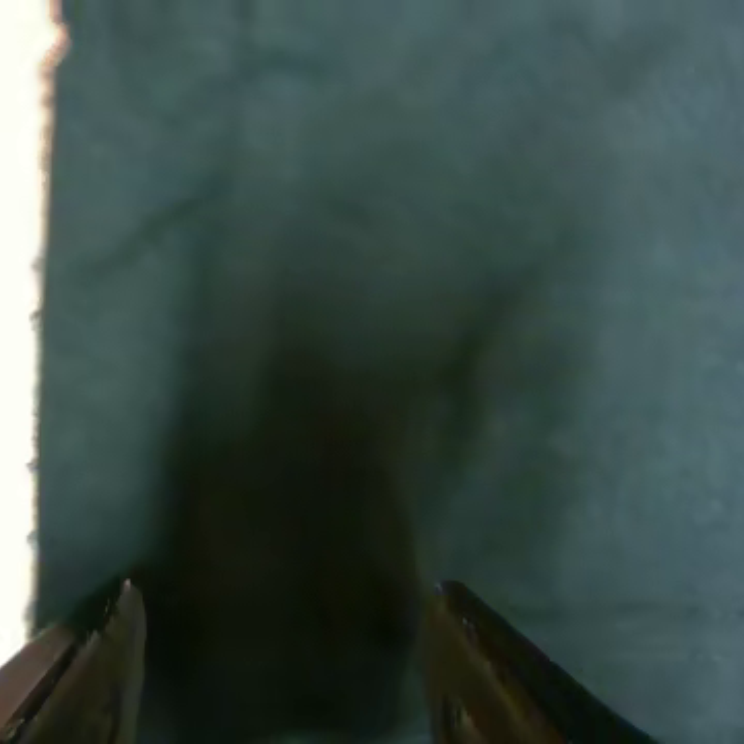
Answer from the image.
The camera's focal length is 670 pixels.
which direction should the robot hand go, and how much, to face the grey garment seen at (x=604, y=193) straight on right by 54 millimetres / up by 52 millimetres
Would moving the gripper 27 millimetres in its pointing direction leave it still before the grey garment seen at (x=604, y=193)? (Y/N) Y
